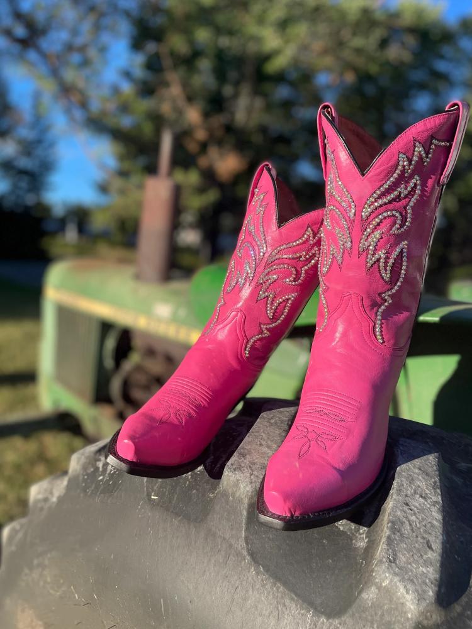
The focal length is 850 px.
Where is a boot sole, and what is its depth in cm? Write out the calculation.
Position in the image: (317, 515)
Edges: (260, 523), (382, 484)
Size in pixels = √((382 - 260)² + (523 - 484)²) = 128 px
Physical size ≈ 10.5 cm
Depth = focal length × physical size / size in pixels = 850 × 10.5 / 128 = 69.7 cm
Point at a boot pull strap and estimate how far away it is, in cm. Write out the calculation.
Position in the image: (321, 132)
Edges: (323, 178), (327, 102)
Size in pixels = √((327 - 323)² + (178 - 102)²) = 76 px
Physical size ≈ 7.2 cm
Depth = focal length × physical size / size in pixels = 850 × 7.2 / 76 = 80.5 cm
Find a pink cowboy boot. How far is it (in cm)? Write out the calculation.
Position in the image: (230, 334)
Edges: (147, 475), (298, 209)
Size in pixels = √((298 - 147)² + (475 - 209)²) = 306 px
Physical size ≈ 30.5 cm
Depth = focal length × physical size / size in pixels = 850 × 30.5 / 306 = 84.7 cm
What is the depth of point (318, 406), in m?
0.760
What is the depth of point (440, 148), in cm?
78.1
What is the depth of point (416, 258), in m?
0.797
